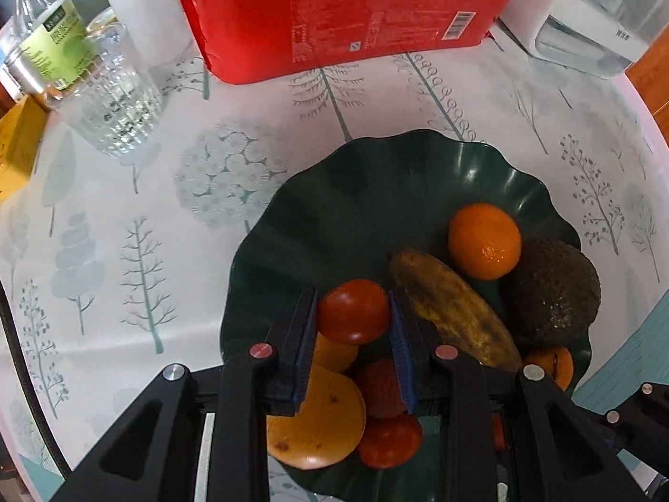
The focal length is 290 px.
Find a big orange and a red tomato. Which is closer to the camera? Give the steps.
Big orange: at (483, 236), depth ≈ 14.6 cm
Red tomato: at (354, 313), depth ≈ 10.6 cm
Depths: 10.6 < 14.6
Closer to the camera: red tomato
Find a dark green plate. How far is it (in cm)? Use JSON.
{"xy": [378, 198], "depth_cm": 17.4}
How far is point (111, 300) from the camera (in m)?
0.151
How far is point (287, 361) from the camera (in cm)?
7.6
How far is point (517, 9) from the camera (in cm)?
22.5
